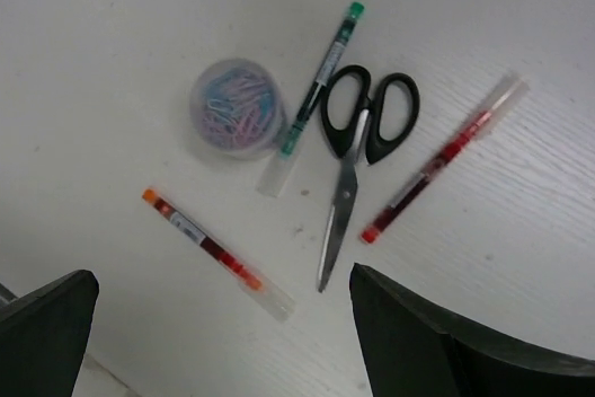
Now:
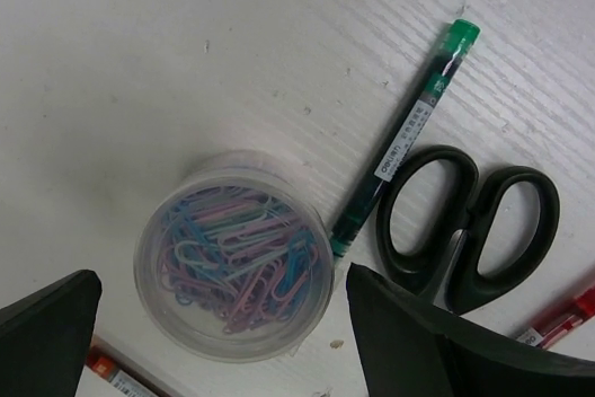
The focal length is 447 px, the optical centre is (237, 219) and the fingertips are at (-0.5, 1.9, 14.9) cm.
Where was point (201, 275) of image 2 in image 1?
[220, 119]
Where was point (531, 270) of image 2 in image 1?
[409, 132]
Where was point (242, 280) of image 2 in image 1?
[240, 118]
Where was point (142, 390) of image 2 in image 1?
[187, 223]
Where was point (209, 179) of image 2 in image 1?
[224, 66]
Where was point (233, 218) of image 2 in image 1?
[235, 84]
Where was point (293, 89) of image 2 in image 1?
[273, 44]
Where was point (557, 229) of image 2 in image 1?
[420, 107]
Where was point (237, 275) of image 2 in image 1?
[237, 115]
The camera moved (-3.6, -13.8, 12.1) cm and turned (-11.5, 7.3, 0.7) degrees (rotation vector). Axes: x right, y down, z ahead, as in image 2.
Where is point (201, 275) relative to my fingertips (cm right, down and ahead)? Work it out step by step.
Same point in image 1: (220, 119)
Lens distortion: small
With the camera's turn undone = (220, 119) rotated by (11.5, -7.3, -0.7) degrees = (157, 17)
Disparity in y = 17 − 275 = -258 px
Pixels from centre = 17 − 219 = -202 px
Depth = (focal length × move down − pixels from centre × move ahead) / disparity = (447 × (-13.8) − (-202) × 12.1) / (-258) = (-6168.6 − (-2444.2)) / (-258) = -3724.4 / (-258) = 14.4 cm
Right of the camera = (x − centre x) × depth / focal length = (201 − 237) × 14.4 / 447 = -1.2 cm
Down from the camera = (y − centre y) × depth / focal length = (275 − 219) × 14.4 / 447 = 1.8 cm
From the fingertips = (right, down, depth) − fingertips = (-1.2, 1.8, 14.4) − (-0.5, 1.9, 14.9) = (-0.7, -0.1, -0.5) cm
Would closing now pinch that exact spot? yes
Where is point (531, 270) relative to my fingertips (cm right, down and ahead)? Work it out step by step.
Same point in image 1: (409, 132)
Lens distortion: small
With the camera's turn undone = (409, 132) rotated by (11.5, -7.3, -0.7) degrees = (353, 38)
Disparity in y = 38 − 270 = -232 px
Pixels from centre = 38 − 219 = -181 px
Depth = (focal length × move down − pixels from centre × move ahead) / disparity = (447 × (-13.8) − (-181) × 12.1) / (-232) = (-6168.6 − (-2190.1)) / (-232) = -3978.5 / (-232) = 17.1 cm
Right of the camera ≈ 11.4 cm
Down from the camera ≈ 2.0 cm
From the fingertips = (right, down, depth) − fingertips = (11.4, 2.0, 17.1) − (-0.5, 1.9, 14.9) = (11.9, 0.1, 2.2) cm
Would closing now pinch that exact spot? no
